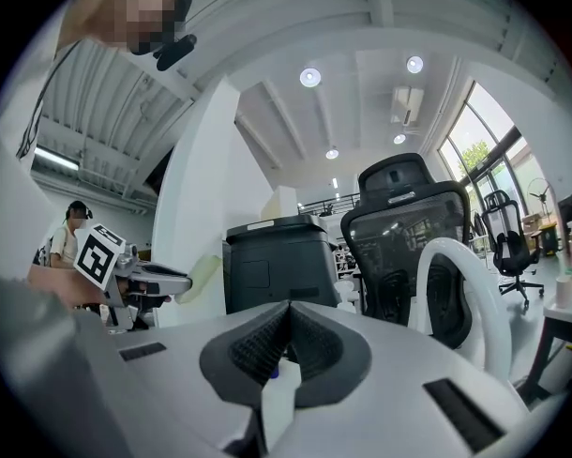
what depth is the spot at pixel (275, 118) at about 475.8 cm
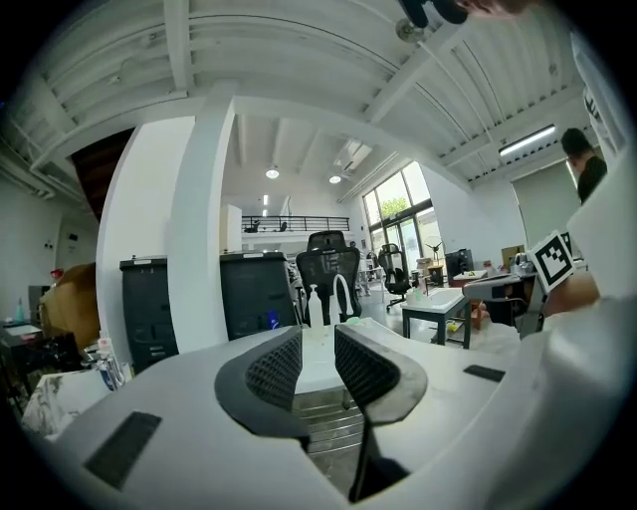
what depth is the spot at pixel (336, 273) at about 124.4 cm
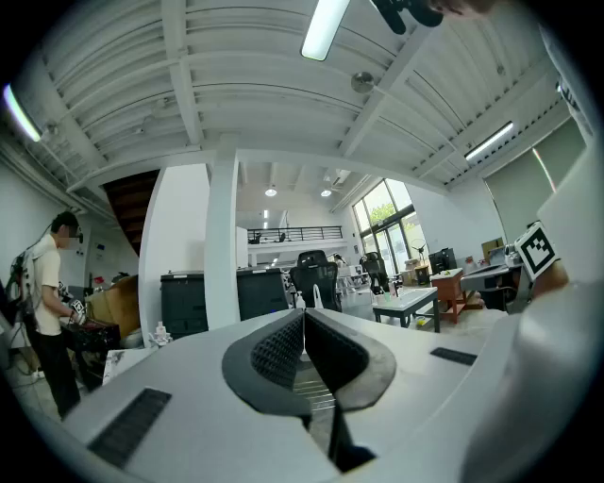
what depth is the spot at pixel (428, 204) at about 379.9 cm
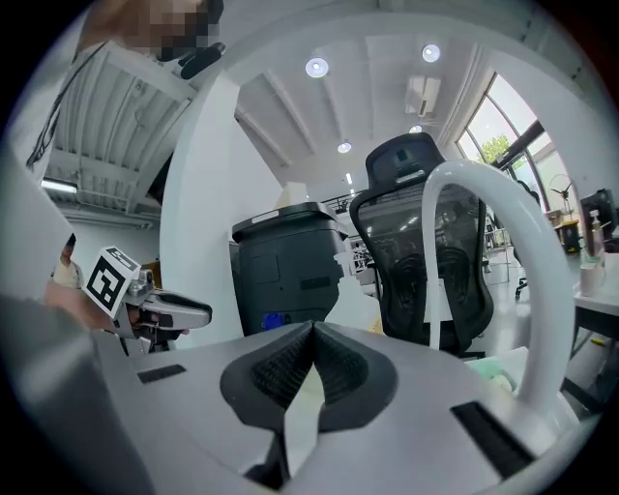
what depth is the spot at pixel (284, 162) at about 616.8 cm
